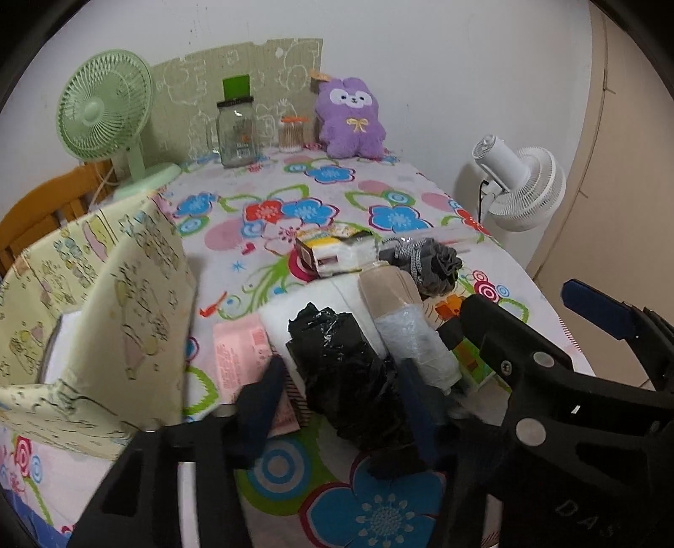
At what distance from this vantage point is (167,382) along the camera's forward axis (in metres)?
0.123

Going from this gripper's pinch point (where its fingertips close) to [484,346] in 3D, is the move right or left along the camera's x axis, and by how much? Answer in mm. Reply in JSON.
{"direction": "right", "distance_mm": 50}

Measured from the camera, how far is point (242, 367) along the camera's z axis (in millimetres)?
151

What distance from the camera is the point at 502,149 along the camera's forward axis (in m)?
0.484

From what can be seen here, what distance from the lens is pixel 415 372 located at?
3.99 inches

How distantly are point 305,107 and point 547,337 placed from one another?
2.082 feet

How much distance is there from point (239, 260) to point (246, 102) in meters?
0.346

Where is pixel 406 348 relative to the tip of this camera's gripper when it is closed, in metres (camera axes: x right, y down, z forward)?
(0.040, -0.003, 0.019)

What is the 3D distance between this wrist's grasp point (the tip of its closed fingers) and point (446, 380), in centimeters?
6.7

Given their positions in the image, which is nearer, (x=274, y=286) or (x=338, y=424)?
(x=338, y=424)

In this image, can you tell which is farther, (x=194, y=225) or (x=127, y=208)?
(x=194, y=225)

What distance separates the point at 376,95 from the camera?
1.636ft

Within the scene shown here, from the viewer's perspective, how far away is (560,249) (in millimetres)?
842

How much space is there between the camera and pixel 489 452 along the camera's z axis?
0.052m

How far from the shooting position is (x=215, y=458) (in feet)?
0.172

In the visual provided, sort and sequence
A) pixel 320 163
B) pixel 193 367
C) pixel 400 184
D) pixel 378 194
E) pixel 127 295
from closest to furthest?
pixel 127 295
pixel 193 367
pixel 378 194
pixel 400 184
pixel 320 163

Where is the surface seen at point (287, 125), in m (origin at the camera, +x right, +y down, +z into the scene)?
(-0.106, -0.347, 0.443)

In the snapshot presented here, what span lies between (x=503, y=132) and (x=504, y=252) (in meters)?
0.674

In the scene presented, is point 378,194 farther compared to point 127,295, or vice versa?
point 378,194

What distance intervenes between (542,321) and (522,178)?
1.796 ft

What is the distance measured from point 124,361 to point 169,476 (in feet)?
0.211

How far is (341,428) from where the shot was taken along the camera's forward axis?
117mm

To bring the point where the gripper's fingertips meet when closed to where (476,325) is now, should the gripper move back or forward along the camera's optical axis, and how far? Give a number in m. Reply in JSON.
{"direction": "back", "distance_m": 0.039}

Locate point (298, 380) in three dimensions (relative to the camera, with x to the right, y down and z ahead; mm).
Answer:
(-24, 50, 145)

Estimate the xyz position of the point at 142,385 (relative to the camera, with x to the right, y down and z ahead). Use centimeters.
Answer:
(-9.7, 4.5, 9.5)

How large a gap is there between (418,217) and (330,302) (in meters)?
0.201

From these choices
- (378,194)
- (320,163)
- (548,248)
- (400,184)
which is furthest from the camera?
(548,248)
